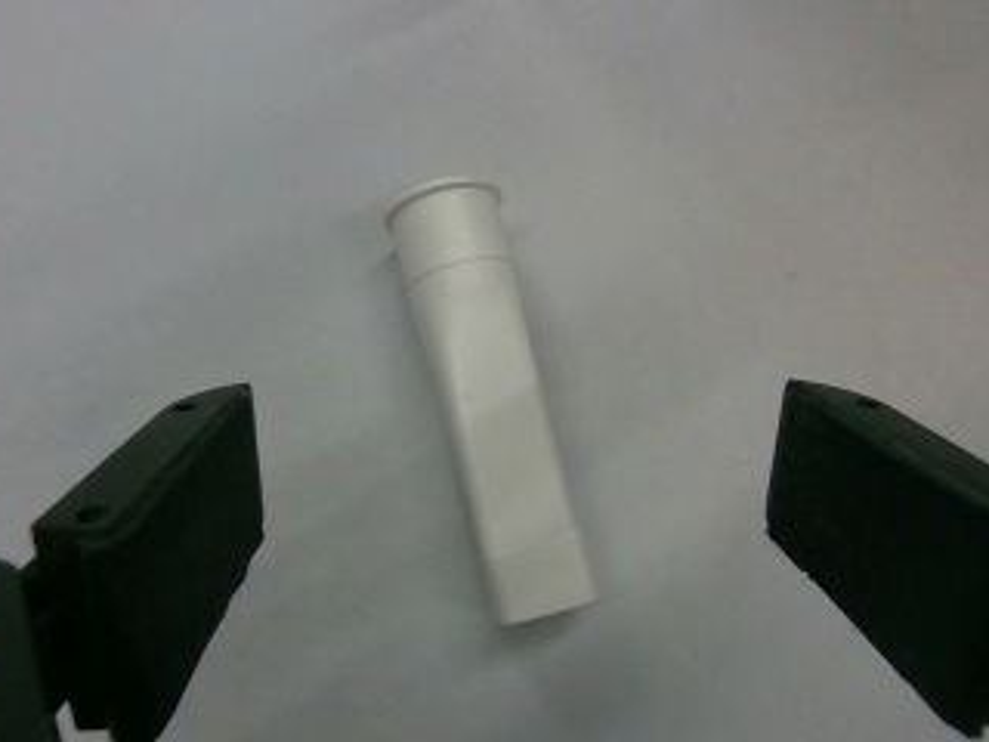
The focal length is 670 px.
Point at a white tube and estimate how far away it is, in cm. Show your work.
Location: (443, 221)
Opposite edges: (436, 181), (544, 613)
Size in the image = sqrt((544 - 436)^2 + (613 - 181)^2) = 445 px
Actual size ≈ 8.9 cm
Distance from the camera = focal length * actual size / size in the image = 670 * 8.9 / 445 = 13.4 cm
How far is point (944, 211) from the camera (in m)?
0.18
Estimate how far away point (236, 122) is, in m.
0.17
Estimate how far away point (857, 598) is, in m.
0.09
